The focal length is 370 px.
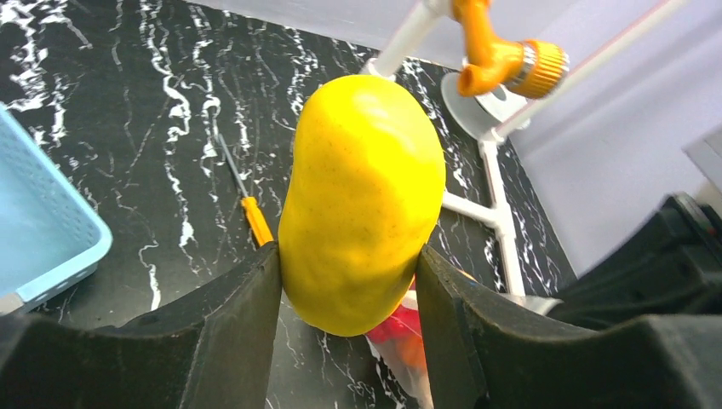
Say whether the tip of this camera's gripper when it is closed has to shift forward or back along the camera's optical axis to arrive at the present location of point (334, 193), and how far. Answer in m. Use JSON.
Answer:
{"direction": "back", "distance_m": 0.045}

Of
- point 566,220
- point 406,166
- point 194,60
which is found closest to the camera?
point 406,166

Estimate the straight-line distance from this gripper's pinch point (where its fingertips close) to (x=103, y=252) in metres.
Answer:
0.21

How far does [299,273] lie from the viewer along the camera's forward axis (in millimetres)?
128

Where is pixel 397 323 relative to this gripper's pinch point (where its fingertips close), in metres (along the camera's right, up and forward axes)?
(0.048, -0.105, 0.241)

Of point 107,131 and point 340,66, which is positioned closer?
point 107,131

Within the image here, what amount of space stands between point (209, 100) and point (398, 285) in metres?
0.43

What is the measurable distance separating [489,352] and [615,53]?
2.197 feet

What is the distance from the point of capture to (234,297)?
8.9cm

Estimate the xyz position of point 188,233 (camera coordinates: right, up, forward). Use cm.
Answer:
(-17.4, -2.7, 38.6)

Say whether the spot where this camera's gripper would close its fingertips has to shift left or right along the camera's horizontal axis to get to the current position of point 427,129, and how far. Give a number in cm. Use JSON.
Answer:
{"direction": "right", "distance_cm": 2.3}

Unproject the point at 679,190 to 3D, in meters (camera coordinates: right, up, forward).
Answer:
(0.580, 0.031, 0.647)

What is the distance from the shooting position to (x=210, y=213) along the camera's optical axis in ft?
1.34

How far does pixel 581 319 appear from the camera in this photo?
0.25 meters

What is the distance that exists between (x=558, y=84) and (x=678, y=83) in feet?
1.92

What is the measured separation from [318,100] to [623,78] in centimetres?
83.2

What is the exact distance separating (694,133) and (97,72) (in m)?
0.90

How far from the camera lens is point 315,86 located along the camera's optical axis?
58.7cm

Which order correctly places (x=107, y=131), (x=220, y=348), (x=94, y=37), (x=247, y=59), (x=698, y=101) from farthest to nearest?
(x=698, y=101) > (x=247, y=59) > (x=94, y=37) > (x=107, y=131) > (x=220, y=348)

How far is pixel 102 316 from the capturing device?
12.52 inches

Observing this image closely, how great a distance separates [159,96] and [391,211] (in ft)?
1.42

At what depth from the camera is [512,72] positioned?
0.25 meters

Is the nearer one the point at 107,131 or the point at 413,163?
the point at 413,163

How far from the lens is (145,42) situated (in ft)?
1.50

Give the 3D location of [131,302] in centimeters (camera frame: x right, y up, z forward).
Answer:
(-20.4, -8.6, 33.3)

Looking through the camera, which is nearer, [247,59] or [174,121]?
[174,121]

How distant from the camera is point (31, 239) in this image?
313 millimetres
